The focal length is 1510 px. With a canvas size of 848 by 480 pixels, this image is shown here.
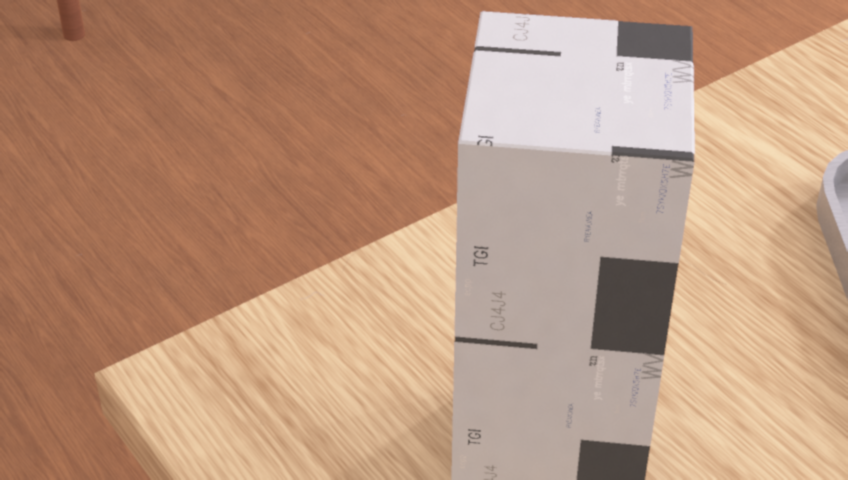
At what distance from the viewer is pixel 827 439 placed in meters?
0.61

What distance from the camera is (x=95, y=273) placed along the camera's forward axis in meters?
1.64

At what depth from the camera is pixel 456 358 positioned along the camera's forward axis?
520 millimetres

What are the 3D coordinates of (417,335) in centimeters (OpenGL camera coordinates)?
(-0.3, -4.2, -65.9)

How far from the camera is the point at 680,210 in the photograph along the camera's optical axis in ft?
1.52

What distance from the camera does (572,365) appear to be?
1.692ft

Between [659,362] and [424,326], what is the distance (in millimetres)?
173

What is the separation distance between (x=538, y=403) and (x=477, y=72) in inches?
4.84

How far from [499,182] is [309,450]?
0.19m

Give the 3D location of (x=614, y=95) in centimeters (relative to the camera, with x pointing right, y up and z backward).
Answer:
(6.0, 4.5, -47.4)

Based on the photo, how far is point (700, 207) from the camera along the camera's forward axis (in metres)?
0.72

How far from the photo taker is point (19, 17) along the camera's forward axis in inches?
78.84

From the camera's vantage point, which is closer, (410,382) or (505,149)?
(505,149)

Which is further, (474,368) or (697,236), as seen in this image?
(697,236)

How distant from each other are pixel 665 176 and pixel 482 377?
0.11 metres

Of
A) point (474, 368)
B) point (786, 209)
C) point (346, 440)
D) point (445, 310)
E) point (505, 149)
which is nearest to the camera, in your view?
point (505, 149)

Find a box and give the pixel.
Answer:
(567, 243)

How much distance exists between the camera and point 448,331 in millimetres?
660
